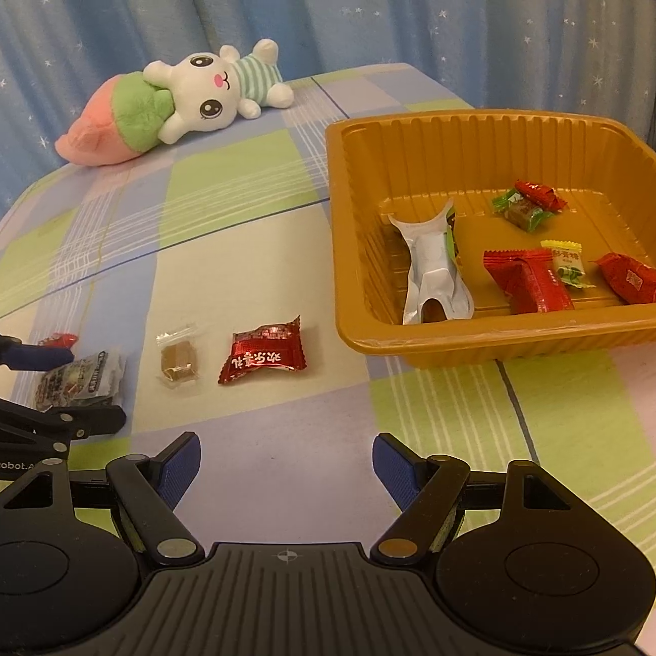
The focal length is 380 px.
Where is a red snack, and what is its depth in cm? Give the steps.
Position in the image: (275, 344)
Endpoints: (229, 355), (301, 343)
Apparent span = sqrt((301 - 229)**2 + (355 - 343)**2) = 73 px
Physical span ~ 4.1 cm
Distance = focal length * physical span / apparent span = 380 * 4.1 / 73 = 21.3 cm
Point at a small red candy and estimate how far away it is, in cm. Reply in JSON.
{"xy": [541, 194], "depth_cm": 21.3}
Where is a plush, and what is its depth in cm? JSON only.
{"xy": [140, 110], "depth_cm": 39.1}
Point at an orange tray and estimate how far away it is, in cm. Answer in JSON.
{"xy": [401, 165], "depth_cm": 25.6}
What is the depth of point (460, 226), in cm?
24.2
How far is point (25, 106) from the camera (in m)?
0.51
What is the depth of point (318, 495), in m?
0.17
